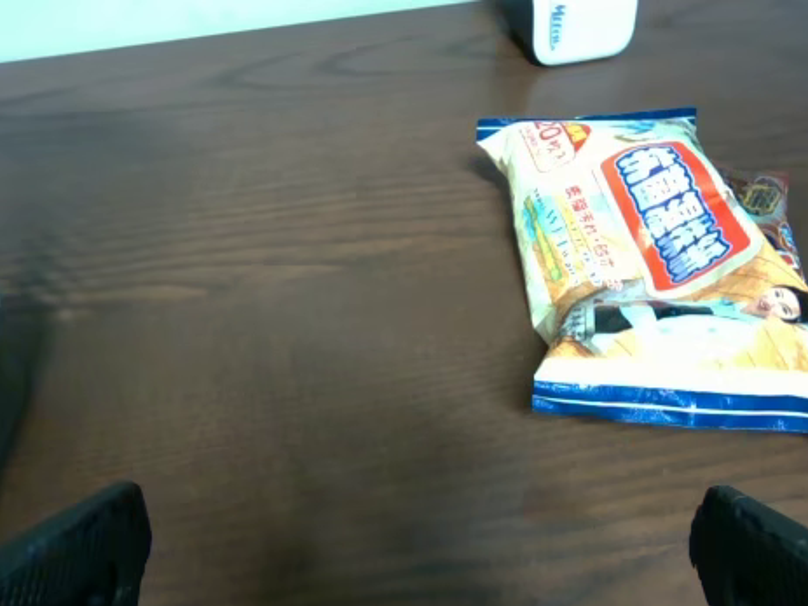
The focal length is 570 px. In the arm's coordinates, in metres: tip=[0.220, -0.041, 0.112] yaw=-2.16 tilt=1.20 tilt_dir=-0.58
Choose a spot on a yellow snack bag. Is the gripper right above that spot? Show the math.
Yellow snack bag: pixel (697, 339)
Spot straight below the gripper: below the image
Gap right in the image ≈ 0.102 m
Gap up in the image ≈ 0.094 m
Image right, in the arm's axes = (cos(yaw), sin(yaw)) = (cos(-2.16), sin(-2.16)) = (-0.556, -0.831)
Image up, in the arm's axes = (-sin(yaw), cos(yaw)) = (0.831, -0.556)
Move = gap right × image right + gap up × image up = 0.102 × (-0.556, -0.831) + 0.094 × (0.831, -0.556) = (0.021, -0.137) m
Goal = tip + move = (0.220, -0.041) + (0.021, -0.137) = (0.241, -0.178) m
Distance to move = √(0.021² + (-0.137)²) = 0.139 m
Lined up (within 0.02 m)? 0.139 ≥ 0.02, so no
